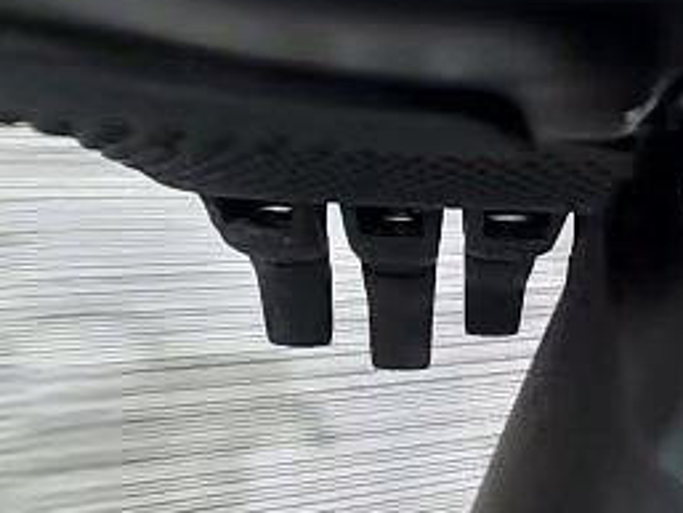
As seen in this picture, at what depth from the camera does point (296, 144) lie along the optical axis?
8.0 centimetres

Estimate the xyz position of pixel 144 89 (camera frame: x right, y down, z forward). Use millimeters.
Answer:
(-16, -13, 73)

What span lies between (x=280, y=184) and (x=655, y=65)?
1.67 inches

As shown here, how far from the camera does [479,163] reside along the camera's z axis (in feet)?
0.26

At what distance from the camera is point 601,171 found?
7.8cm

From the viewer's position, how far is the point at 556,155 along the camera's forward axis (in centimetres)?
7.5

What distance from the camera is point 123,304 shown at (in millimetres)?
617

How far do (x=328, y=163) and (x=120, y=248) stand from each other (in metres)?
0.56

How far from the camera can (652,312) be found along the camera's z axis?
2.87 inches

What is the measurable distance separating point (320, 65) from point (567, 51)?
20 mm

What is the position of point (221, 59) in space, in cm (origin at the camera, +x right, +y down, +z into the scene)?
(-0.9, -1.5, 6.9)

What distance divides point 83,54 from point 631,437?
0.190ft

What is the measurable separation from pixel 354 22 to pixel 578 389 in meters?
0.04

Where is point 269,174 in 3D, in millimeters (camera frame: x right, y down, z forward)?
(-7, -8, 87)

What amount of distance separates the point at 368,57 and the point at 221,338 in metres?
0.56

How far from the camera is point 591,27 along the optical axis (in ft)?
0.20

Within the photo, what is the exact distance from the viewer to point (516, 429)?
0.321ft

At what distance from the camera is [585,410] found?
0.262 feet
